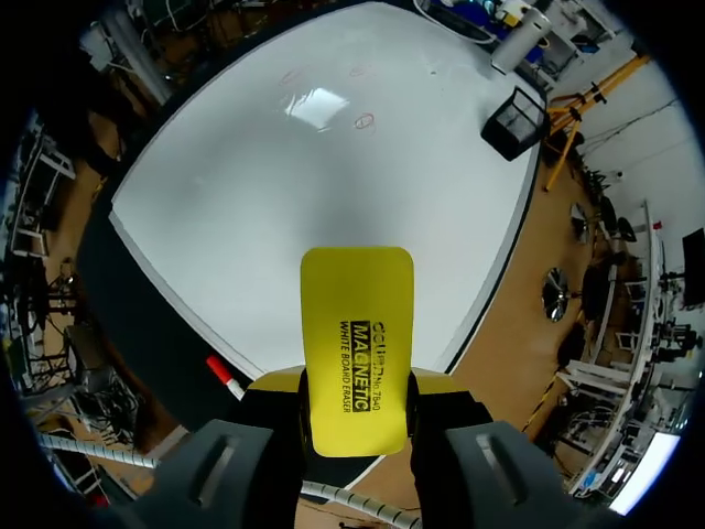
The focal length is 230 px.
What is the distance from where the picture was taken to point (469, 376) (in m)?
1.085

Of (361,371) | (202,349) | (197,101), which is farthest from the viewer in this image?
(197,101)

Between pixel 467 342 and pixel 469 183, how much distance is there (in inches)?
8.64

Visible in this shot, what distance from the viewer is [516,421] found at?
109.8cm

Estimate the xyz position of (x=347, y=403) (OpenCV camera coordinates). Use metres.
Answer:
(-0.005, 0.060, 0.091)

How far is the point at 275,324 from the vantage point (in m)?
0.242

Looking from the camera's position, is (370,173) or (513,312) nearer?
(370,173)

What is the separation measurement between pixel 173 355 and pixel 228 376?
94mm

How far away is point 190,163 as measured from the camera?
24.4 centimetres

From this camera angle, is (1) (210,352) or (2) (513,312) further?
(2) (513,312)

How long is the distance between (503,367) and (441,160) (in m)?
1.349

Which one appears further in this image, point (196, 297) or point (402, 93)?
point (402, 93)

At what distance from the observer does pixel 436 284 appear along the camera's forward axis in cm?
26.8

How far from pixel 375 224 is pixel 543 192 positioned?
179.1 cm

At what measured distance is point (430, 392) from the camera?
8.3cm

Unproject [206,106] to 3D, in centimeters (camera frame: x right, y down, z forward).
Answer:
(-25.4, -27.3, 25.2)

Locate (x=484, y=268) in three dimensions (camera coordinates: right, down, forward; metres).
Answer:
(0.168, -0.002, 0.279)

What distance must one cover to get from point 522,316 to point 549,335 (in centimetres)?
37.0

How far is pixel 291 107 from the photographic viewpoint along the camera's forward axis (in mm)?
267

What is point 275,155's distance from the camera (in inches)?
10.20

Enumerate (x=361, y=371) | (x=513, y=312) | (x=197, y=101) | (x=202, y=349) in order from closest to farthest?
(x=361, y=371) < (x=202, y=349) < (x=197, y=101) < (x=513, y=312)

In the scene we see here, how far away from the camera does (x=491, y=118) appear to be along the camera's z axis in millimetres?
274

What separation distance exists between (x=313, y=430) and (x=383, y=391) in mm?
40
